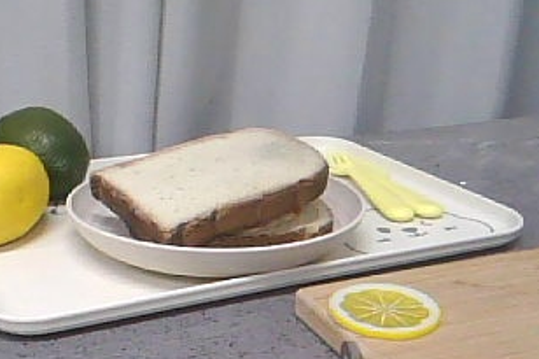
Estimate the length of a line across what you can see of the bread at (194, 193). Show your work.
Physical size: about 14.0 cm
Edges: (120, 217), (317, 154)
Size in the image = sqrt((317 - 120)^2 + (217 - 154)^2) = 207 px
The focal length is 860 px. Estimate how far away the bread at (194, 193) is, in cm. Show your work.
Distance = focal length * physical size / size in the image = 860 * 14.0 / 207 = 58.2 cm
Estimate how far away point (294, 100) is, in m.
0.869
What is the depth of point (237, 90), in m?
0.859
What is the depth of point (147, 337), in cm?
46.4
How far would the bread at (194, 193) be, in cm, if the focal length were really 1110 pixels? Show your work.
Distance = focal length * physical size / size in the image = 1110 * 14.0 / 207 = 75.1 cm
